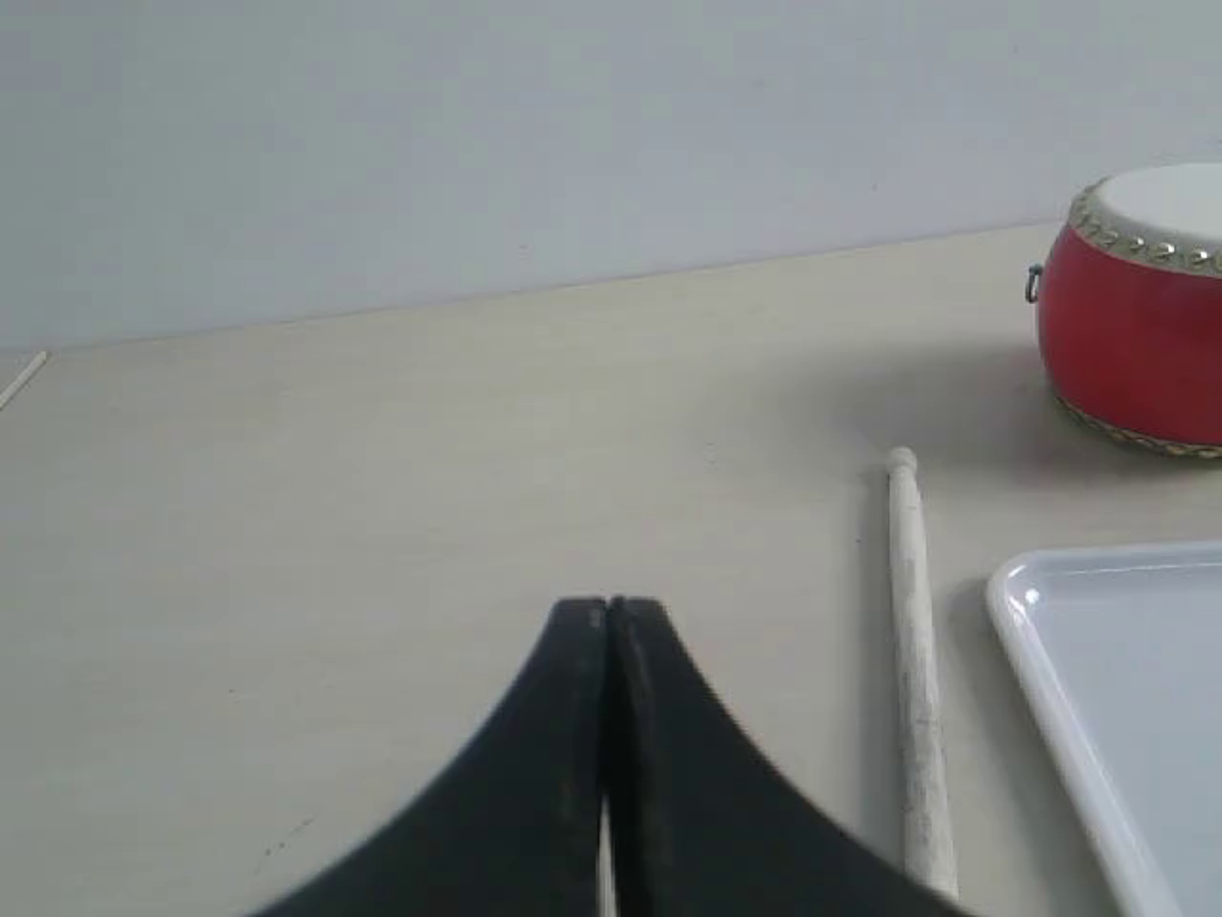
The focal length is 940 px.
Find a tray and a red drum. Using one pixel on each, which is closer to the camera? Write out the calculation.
Tray: at (1098, 717), depth ≈ 32.1 cm
Red drum: at (1144, 308), depth ≈ 39.9 cm
Depths: 32.1 < 39.9
Closer to the camera: tray
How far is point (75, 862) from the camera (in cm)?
31.6
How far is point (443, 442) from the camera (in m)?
0.51
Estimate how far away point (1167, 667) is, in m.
0.34
